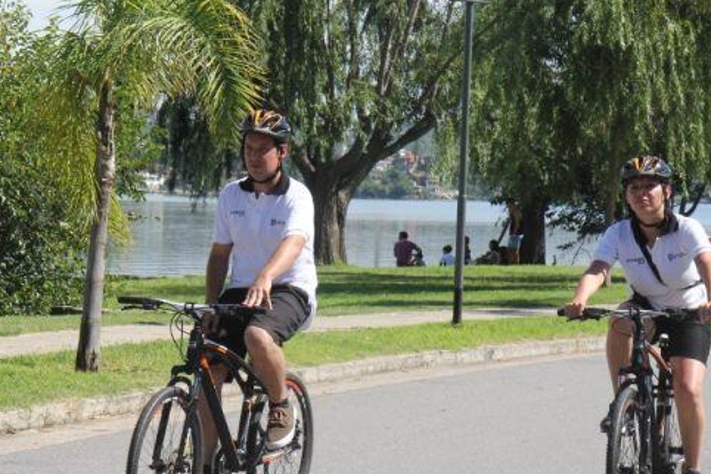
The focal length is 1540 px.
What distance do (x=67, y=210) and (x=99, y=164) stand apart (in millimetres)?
10084

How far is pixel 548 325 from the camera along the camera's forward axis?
1881 centimetres

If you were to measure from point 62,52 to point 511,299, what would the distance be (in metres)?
14.3

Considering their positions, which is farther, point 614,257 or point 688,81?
point 688,81

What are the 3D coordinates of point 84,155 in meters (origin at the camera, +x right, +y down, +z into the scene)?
(-2.24, -0.67, 12.73)

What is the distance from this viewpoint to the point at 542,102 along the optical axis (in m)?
28.2

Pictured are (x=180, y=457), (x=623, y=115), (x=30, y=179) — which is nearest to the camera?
(x=180, y=457)

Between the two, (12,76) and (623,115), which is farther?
(623,115)

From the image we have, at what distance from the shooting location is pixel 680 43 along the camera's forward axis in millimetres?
27110

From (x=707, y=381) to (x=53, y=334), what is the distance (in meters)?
6.52

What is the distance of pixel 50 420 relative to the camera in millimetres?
10348

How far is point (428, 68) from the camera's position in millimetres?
35376

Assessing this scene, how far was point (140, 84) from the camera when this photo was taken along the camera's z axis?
12.2 m

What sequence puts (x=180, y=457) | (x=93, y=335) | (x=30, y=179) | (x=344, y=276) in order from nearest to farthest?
(x=180, y=457), (x=93, y=335), (x=30, y=179), (x=344, y=276)

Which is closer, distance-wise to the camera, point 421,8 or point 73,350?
point 73,350

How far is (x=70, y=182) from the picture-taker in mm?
12878

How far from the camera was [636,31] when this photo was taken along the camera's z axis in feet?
86.9

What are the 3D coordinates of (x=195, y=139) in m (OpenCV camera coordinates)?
(-3.58, -2.18, 34.52)

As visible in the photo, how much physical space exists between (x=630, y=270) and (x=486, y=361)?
8.80 m

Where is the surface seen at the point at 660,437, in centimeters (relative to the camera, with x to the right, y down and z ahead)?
(140, 92, 715)

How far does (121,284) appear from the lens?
86.4ft

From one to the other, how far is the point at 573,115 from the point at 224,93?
55.2ft

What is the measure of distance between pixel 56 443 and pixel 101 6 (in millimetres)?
4091
